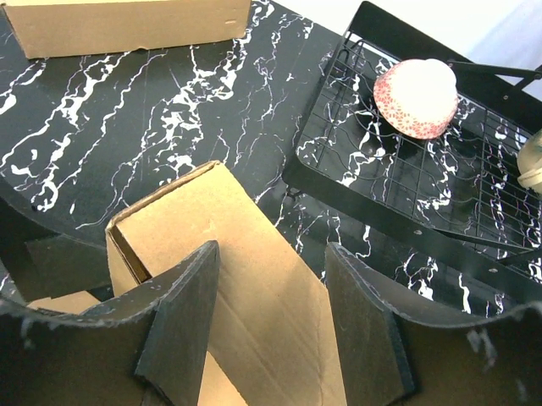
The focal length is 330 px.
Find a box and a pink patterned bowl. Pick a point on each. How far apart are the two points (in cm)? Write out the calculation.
Box: pixel (49, 27), depth ≈ 33.7 cm
Pink patterned bowl: pixel (415, 93), depth ≈ 40.9 cm
Difference in the image plane ≈ 40.8 cm
Depth difference = 40.9 - 33.7 = 7.2 cm
Distance = √(difference in the image plane² + depth difference²) = √(40.8² + 7.2²) = 41.4 cm
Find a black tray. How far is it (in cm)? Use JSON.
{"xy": [446, 194], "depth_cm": 44.9}
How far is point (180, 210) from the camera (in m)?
0.154
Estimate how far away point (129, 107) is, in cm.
36.9
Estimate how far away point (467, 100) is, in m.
0.542
